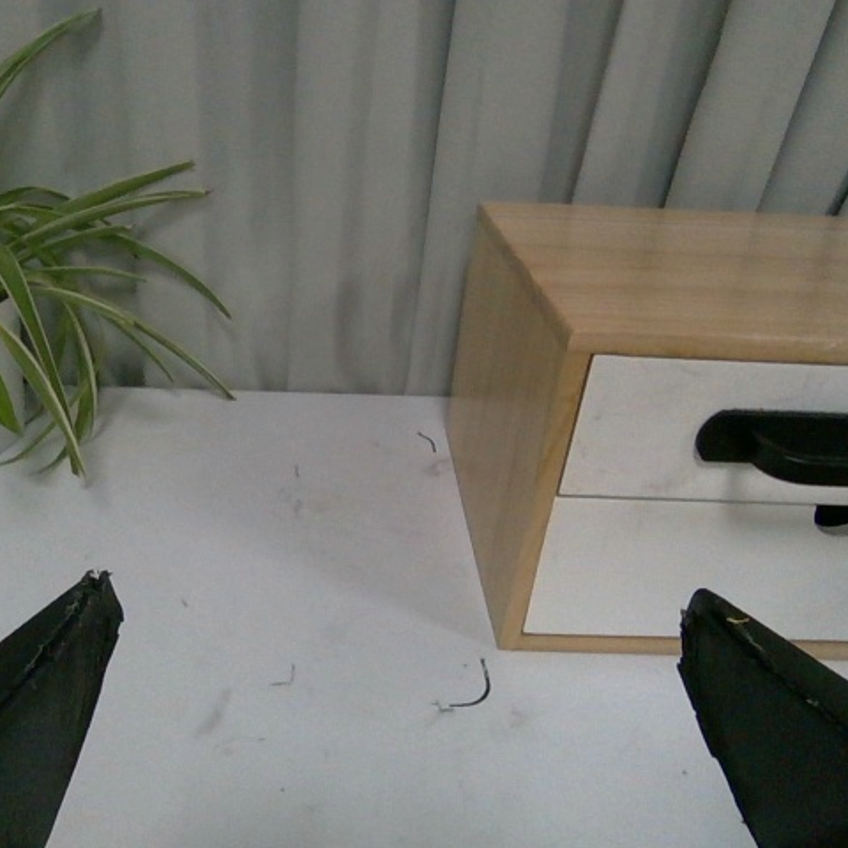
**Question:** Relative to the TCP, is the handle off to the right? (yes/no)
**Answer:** Yes.

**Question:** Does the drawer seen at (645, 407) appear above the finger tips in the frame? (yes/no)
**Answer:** Yes.

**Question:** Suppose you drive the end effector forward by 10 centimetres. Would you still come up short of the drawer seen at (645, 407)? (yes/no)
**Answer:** Yes.

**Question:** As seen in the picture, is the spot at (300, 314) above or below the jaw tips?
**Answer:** Above.

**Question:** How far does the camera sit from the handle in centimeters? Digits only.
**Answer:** 32.9

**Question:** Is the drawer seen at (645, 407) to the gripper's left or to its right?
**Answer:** right

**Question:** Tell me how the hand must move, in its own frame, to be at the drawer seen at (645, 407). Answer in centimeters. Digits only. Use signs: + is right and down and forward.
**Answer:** [14.6, 8.8, 22.1]

